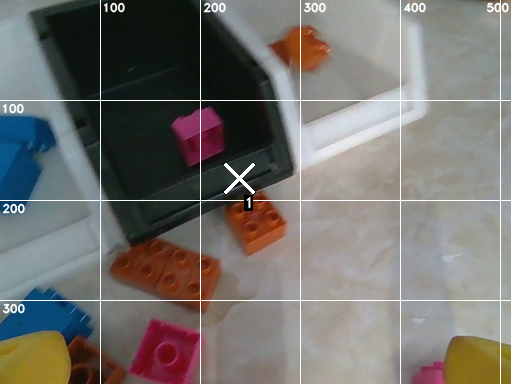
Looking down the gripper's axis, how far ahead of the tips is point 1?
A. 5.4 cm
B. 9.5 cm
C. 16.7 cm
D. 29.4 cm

C

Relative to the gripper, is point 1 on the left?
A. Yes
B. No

A

